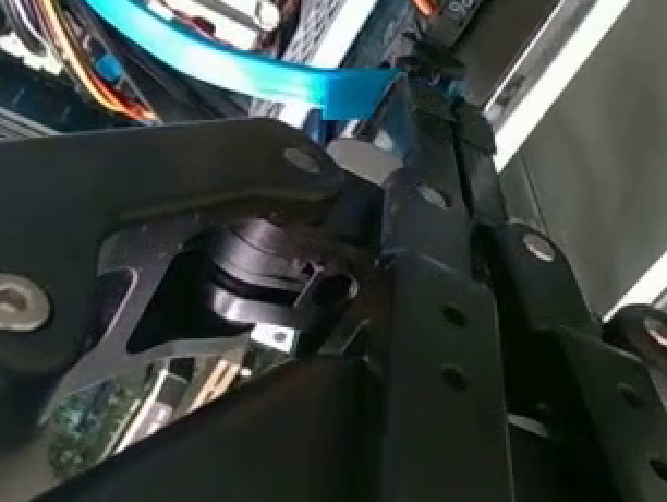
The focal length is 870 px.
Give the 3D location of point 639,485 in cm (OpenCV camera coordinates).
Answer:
(2.8, 2.2, 8.0)

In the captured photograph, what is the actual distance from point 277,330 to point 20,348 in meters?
0.05

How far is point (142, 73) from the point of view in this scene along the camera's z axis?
248 millimetres

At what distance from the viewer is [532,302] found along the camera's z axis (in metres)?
0.11

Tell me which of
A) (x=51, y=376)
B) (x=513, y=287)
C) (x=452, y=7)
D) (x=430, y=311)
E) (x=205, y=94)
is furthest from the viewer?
(x=205, y=94)

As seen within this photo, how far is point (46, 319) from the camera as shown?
7.2 centimetres

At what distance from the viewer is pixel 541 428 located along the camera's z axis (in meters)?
0.10

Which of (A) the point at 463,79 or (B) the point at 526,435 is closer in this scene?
(B) the point at 526,435

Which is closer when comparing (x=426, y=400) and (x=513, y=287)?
(x=426, y=400)

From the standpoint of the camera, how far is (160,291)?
10.4cm

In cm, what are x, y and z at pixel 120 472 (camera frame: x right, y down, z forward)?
(-1.6, 1.7, 6.8)

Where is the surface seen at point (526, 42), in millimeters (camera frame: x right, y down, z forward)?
(36, -39, 158)

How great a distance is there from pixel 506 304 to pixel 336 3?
3.82 inches

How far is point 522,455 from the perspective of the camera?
0.291 feet

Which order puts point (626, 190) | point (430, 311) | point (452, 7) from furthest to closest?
point (626, 190), point (452, 7), point (430, 311)

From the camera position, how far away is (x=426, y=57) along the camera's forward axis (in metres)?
0.15

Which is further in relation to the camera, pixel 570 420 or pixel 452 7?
pixel 452 7

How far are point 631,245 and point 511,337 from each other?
0.420ft

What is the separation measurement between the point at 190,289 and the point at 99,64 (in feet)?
0.59

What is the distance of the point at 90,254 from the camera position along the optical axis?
0.08 metres

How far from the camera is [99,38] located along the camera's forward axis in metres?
0.25

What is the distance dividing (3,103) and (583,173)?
0.19 meters
